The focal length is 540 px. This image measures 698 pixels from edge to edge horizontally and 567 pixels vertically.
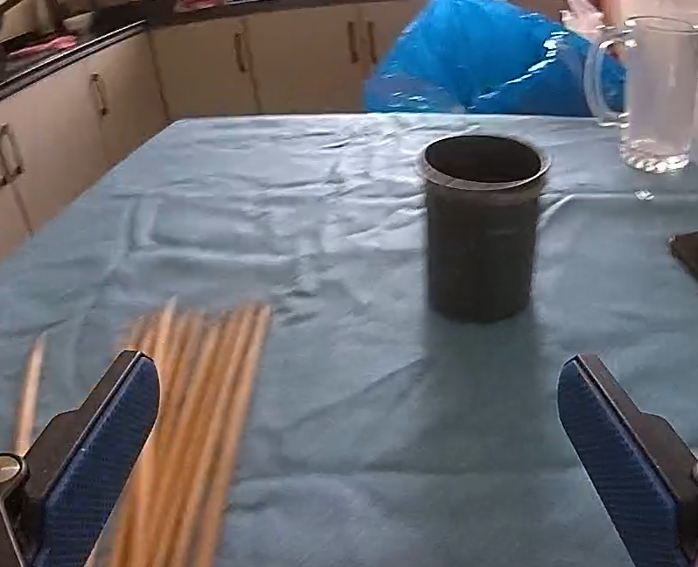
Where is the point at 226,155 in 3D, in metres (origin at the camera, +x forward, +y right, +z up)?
(0.607, -0.144, 0.148)

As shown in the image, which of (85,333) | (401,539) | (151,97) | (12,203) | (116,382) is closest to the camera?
(116,382)

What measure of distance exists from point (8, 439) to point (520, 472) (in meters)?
0.30

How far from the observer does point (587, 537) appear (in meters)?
0.21

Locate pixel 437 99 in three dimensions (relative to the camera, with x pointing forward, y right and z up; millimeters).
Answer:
(845, 148, 303)

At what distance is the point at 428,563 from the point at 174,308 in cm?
25.4

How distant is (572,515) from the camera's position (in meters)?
0.22

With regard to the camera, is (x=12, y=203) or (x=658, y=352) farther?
(x=12, y=203)

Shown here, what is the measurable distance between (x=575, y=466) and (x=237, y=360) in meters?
0.21

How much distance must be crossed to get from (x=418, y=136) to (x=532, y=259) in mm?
311

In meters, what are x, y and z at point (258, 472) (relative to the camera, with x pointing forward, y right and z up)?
(0.265, -0.046, -0.099)

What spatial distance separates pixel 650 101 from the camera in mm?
451

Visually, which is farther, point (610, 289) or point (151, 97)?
point (151, 97)

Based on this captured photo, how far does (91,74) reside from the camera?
1.33 m

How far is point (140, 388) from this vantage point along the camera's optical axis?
0.11m

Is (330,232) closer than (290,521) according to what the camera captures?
No

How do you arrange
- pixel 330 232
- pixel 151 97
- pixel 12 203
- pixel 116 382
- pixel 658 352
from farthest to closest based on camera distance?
1. pixel 151 97
2. pixel 12 203
3. pixel 330 232
4. pixel 658 352
5. pixel 116 382

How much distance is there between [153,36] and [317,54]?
58.6 cm

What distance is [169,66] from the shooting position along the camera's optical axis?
1642 mm

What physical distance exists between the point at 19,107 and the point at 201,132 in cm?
76.6

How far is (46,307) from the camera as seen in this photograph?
389 millimetres

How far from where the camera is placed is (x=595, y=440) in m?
0.10

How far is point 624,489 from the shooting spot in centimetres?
8.1
